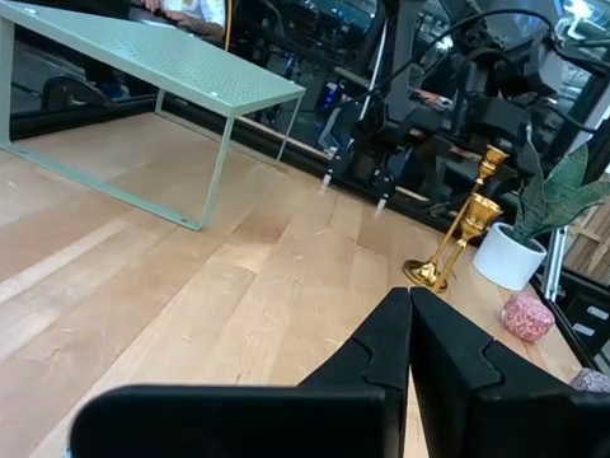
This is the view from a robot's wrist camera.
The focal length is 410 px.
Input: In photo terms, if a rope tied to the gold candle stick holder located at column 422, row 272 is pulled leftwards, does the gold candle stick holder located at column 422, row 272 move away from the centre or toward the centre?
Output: Toward the centre
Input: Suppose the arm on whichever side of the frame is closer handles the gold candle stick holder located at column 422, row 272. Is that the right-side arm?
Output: Yes
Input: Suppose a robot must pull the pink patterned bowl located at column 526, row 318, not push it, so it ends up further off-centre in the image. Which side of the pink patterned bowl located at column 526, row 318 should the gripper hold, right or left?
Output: Right
